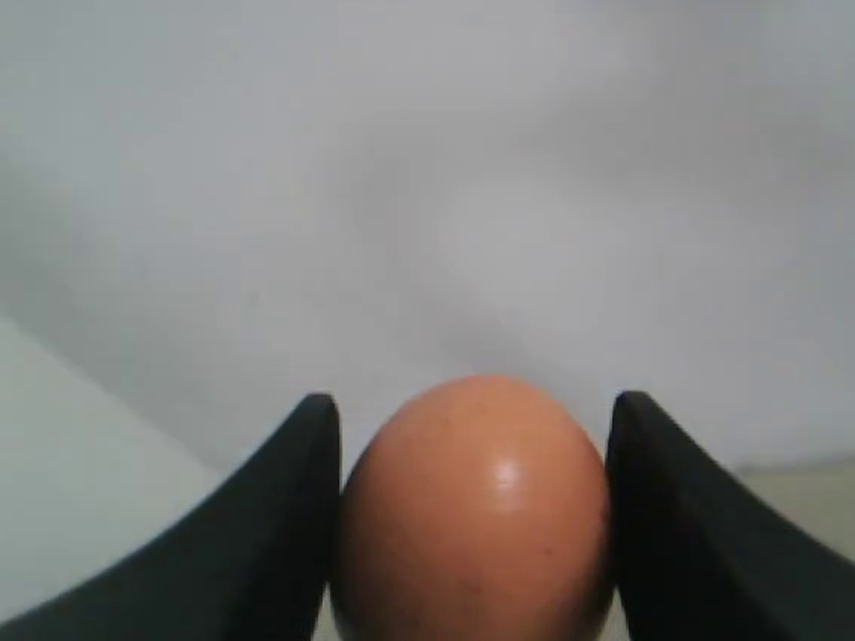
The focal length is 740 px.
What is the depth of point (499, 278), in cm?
46.8
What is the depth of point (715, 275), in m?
0.39
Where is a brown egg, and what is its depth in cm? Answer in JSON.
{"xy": [474, 516], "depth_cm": 8.6}
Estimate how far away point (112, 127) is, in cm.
50.5
